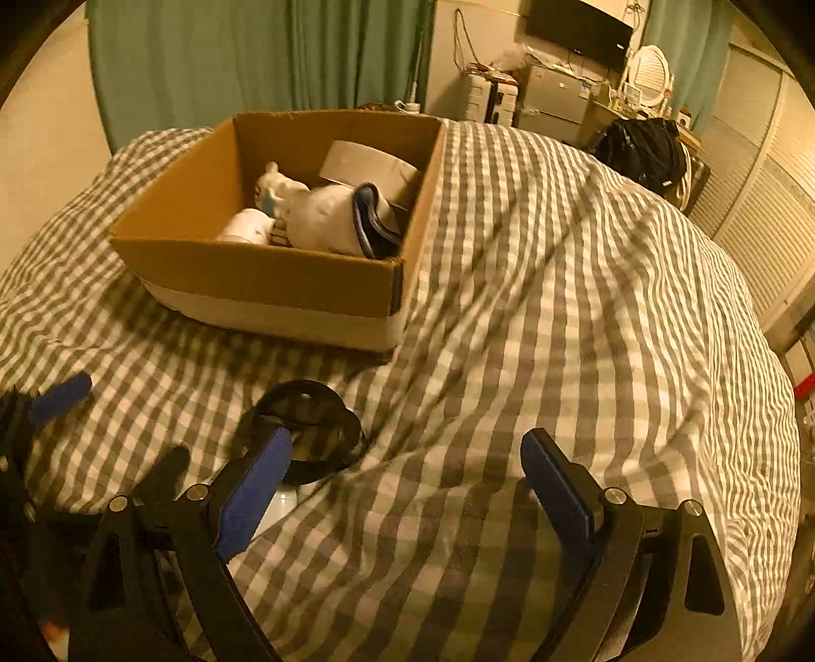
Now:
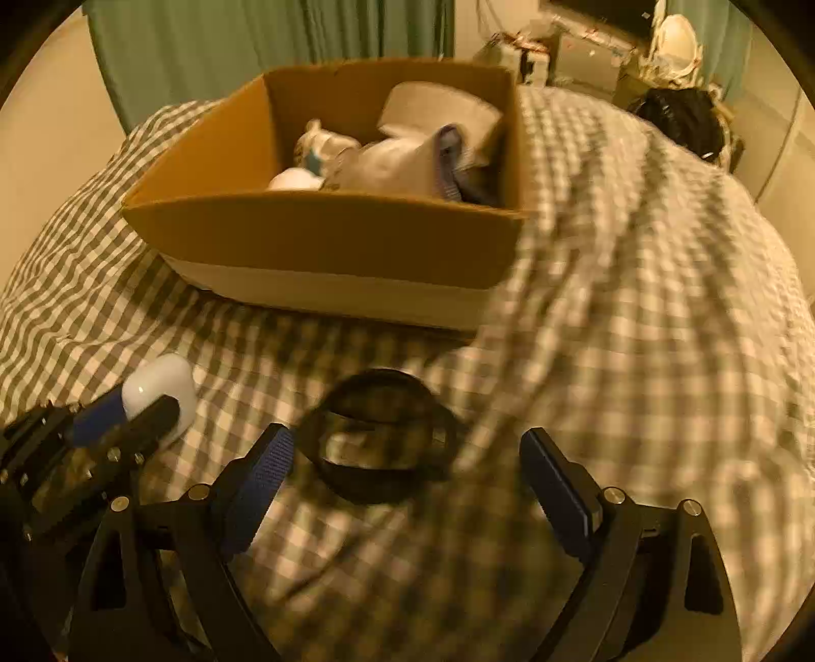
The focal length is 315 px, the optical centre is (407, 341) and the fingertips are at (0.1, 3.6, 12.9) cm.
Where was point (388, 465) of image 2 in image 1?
[313, 459]
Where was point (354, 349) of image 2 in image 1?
[290, 364]
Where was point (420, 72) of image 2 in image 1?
[363, 123]
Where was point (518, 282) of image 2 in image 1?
[432, 311]
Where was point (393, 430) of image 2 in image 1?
[319, 431]
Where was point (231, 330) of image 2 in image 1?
[193, 345]
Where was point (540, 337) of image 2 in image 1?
[442, 357]
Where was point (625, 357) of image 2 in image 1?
[511, 374]
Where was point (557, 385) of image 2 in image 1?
[450, 397]
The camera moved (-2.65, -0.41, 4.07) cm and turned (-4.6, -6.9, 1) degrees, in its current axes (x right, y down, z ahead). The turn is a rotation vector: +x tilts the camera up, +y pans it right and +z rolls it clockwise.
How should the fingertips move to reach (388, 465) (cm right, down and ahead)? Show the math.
Match in image 1: (313, 459)
Lens distortion: too large to triangulate
Depth ≈ 16.4 cm
Right of the camera ≈ -1.1 cm
Down from the camera ≈ 6.8 cm
Offset = (right, down, depth) − fingertips = (-1.1, 6.8, 16.4) − (0.1, 3.6, 12.9) = (-1.2, 3.2, 3.5) cm
Would the fingertips close on that exact spot? no
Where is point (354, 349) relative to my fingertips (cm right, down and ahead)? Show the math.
Match in image 1: (290, 364)
Lens distortion: too large to triangulate
Depth ≈ 19.4 cm
Right of the camera = (x − centre x) × depth / focal length = (354 − 407) × 19.4 / 315 = -3.3 cm
Down from the camera = (y − centre y) × depth / focal length = (349 − 341) × 19.4 / 315 = 0.5 cm
Offset = (right, down, depth) − fingertips = (-3.3, 0.5, 19.4) − (0.1, 3.6, 12.9) = (-3.4, -3.1, 6.5) cm
Would the fingertips close on that exact spot? no
